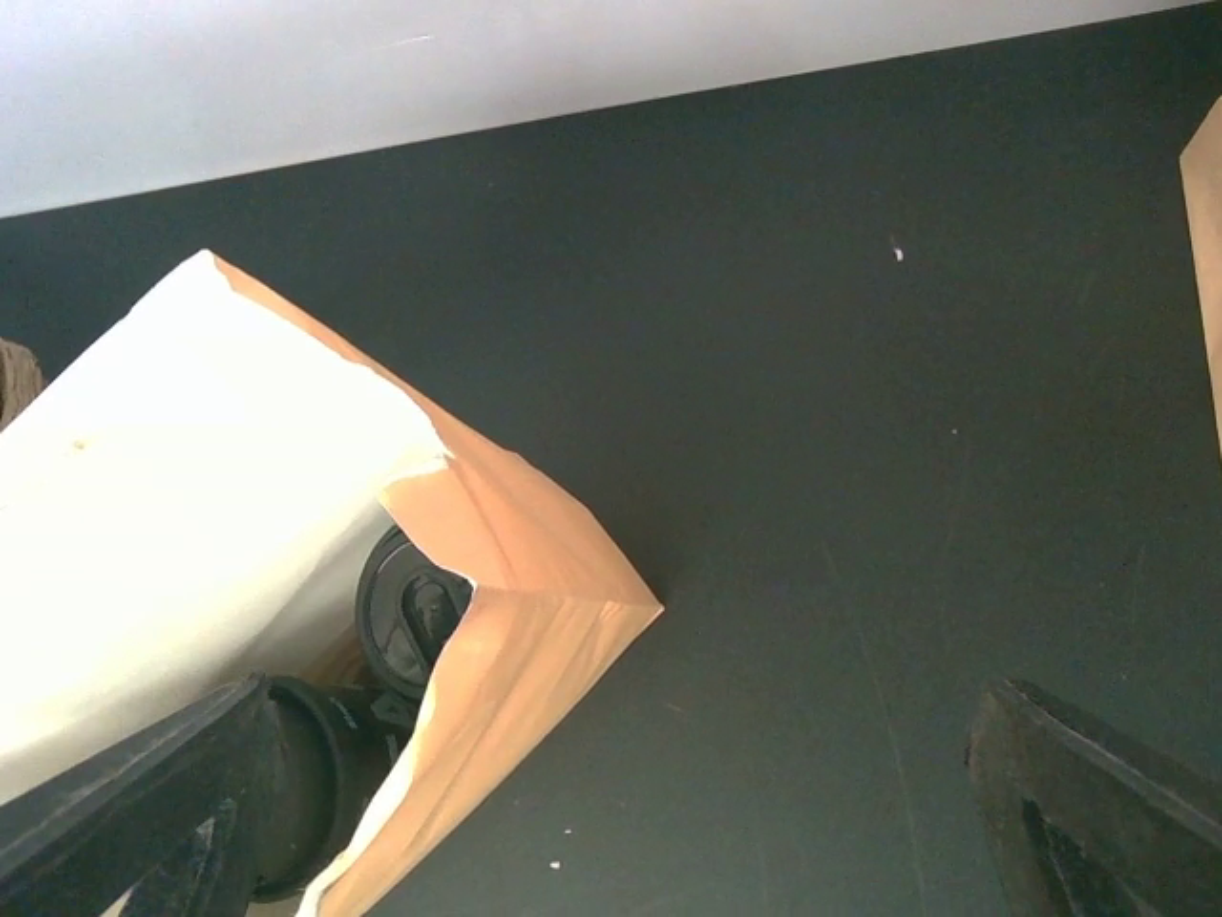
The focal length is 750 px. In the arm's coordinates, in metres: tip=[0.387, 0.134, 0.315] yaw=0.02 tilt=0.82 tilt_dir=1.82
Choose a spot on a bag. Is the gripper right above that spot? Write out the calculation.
Bag: pixel (210, 472)
Going straight down, the gripper lands at: (765, 721)
Error right in the image ≈ -0.151 m
Error up in the image ≈ 0.072 m
Image right, in the arm's axes = (cos(yaw), sin(yaw)) = (cos(0.02), sin(0.02)) = (1.000, 0.020)
Image up, in the arm's axes = (-sin(yaw), cos(yaw)) = (-0.020, 1.000)
Move = error right * image right + error up * image up = -0.151 * (1.000, 0.020) + 0.072 * (-0.020, 1.000) = (-0.152, 0.069) m
New position = tip + move = (0.387, 0.134) + (-0.152, 0.069) = (0.235, 0.203) m
Distance to move = sqrt((-0.152)^2 + 0.069^2) = 0.167 m
Lined up (within 0.02 m)? 0.167 >= 0.02, so no
